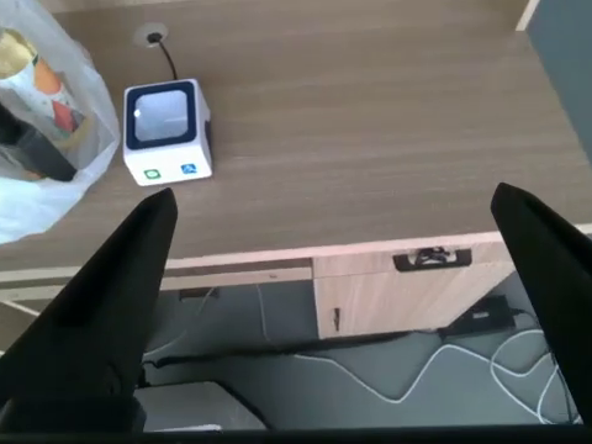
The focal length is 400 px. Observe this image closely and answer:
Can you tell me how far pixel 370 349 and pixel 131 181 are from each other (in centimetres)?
78.7

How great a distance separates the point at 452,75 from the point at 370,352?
2.439 ft

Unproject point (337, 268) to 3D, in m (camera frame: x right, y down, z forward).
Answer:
(0.055, 0.062, 0.538)

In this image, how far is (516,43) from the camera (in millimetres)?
570

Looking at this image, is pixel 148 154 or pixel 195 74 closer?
pixel 148 154

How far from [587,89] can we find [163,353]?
5.618ft

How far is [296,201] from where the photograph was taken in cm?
47.0

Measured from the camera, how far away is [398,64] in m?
0.564

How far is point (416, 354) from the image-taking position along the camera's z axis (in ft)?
3.424

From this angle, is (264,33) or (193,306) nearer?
(264,33)

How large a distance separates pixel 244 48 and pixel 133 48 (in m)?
0.180

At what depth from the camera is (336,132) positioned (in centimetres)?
51.5

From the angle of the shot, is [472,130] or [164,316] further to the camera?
[164,316]

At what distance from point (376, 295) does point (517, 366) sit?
0.616 metres

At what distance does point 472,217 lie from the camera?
0.446 metres

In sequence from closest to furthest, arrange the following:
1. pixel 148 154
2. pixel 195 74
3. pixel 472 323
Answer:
1. pixel 148 154
2. pixel 195 74
3. pixel 472 323

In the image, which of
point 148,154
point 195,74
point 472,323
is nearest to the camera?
point 148,154

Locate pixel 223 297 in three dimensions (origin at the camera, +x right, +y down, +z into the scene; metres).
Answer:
(-0.208, 0.218, 1.149)

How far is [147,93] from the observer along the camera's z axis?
48.3 centimetres

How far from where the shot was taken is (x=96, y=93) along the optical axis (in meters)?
0.500

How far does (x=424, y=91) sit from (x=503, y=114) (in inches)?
4.12

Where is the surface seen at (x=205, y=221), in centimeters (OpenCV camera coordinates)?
(-10.6, -0.1, 46.6)

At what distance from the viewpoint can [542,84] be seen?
0.533m
